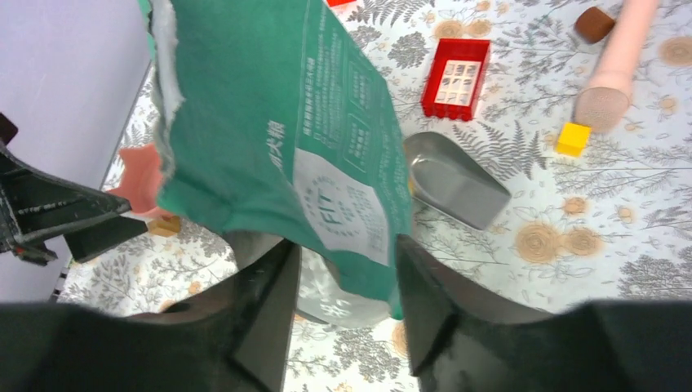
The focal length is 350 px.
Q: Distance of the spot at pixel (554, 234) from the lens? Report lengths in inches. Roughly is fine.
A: 15 in
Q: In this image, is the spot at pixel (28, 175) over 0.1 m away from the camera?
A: Yes
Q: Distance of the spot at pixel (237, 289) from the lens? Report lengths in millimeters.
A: 88 mm
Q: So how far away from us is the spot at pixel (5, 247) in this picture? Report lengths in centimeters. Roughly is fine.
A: 29 cm
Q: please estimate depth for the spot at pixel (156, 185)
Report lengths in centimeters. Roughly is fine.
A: 58 cm
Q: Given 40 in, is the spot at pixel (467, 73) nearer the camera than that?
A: Yes
